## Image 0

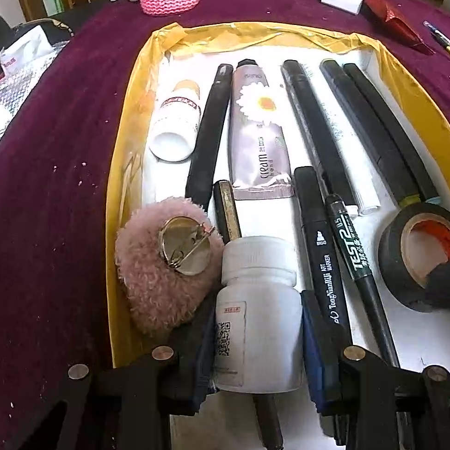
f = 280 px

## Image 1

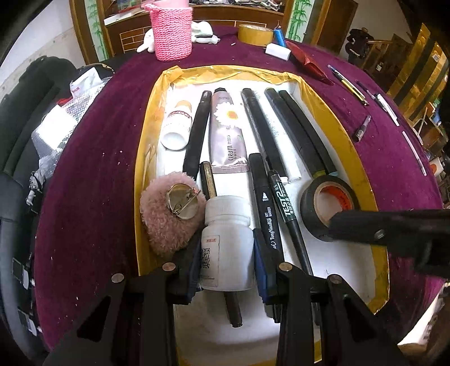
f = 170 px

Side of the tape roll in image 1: right.
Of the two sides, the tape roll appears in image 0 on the right.
